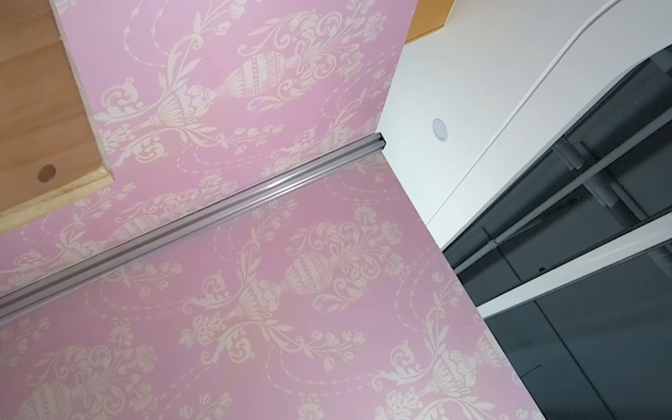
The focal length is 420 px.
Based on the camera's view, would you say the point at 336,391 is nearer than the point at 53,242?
No

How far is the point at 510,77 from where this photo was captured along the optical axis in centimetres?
217.1

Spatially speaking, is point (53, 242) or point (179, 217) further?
point (179, 217)

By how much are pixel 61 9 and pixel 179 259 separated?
0.554 meters

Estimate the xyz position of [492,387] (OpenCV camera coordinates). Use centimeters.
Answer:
(28.3, 31.2, 85.0)

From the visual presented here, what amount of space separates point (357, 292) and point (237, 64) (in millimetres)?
494

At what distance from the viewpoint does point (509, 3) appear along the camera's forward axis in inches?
78.00

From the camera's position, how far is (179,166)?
27.62 inches

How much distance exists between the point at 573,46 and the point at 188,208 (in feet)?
5.558

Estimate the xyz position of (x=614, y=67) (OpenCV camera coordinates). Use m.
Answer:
(1.002, -0.492, 1.765)

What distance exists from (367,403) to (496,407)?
236 millimetres

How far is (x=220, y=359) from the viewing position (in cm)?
79.5

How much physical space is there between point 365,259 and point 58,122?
2.534ft

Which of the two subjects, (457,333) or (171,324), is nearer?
(171,324)

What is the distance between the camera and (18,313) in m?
0.753

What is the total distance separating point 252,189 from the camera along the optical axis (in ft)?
2.959

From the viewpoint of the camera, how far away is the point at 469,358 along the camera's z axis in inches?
34.03

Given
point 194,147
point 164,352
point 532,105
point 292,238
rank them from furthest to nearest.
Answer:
point 532,105
point 292,238
point 164,352
point 194,147

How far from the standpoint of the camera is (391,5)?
657 millimetres

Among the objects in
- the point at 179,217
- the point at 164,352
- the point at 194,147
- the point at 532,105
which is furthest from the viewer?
the point at 532,105

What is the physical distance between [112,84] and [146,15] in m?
0.097

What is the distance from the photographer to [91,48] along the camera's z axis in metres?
0.430

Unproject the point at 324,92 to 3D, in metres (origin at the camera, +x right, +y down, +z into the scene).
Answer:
(-0.026, -0.192, 0.749)
